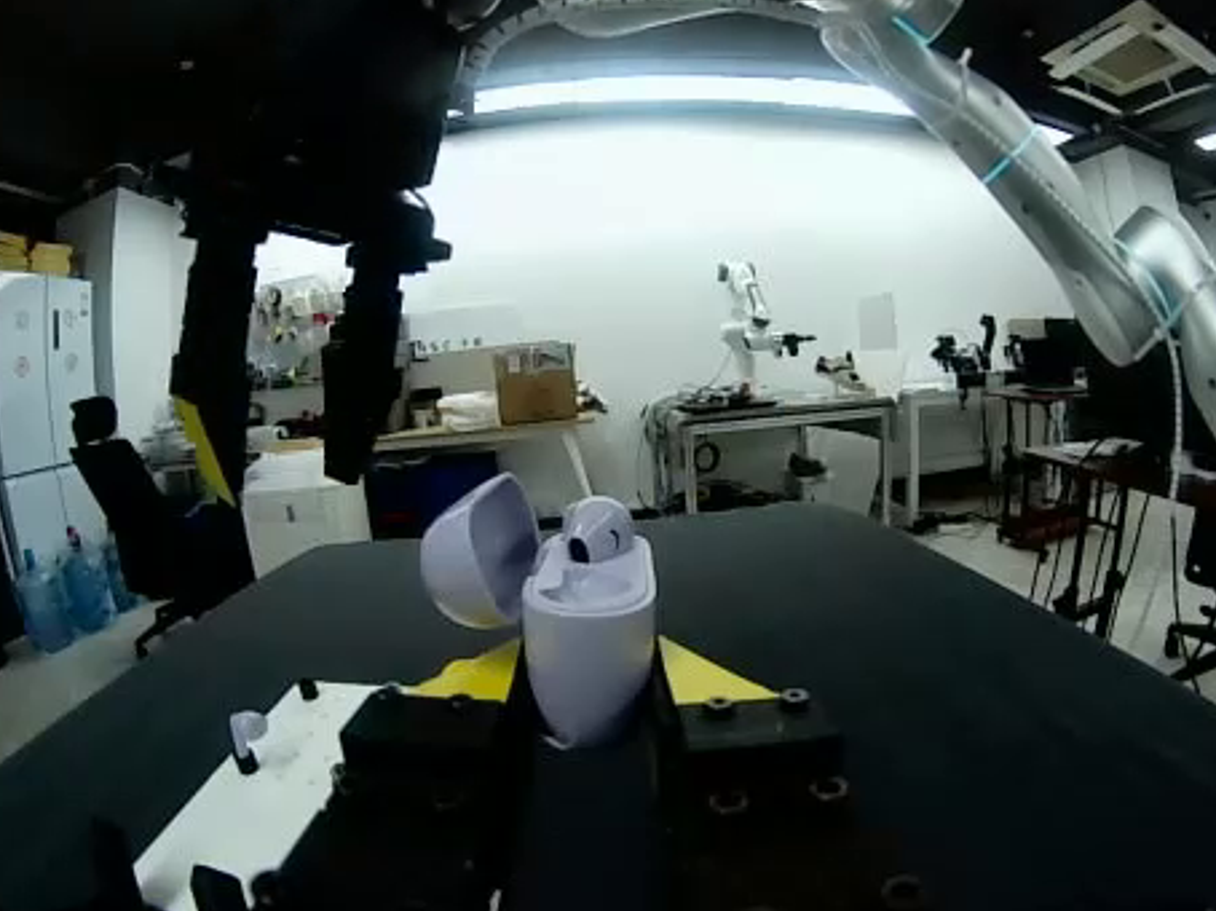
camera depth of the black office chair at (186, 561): 1753 millimetres
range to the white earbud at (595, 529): 112 millimetres
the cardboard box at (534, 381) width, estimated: 350 millimetres
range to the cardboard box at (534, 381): 2441 millimetres
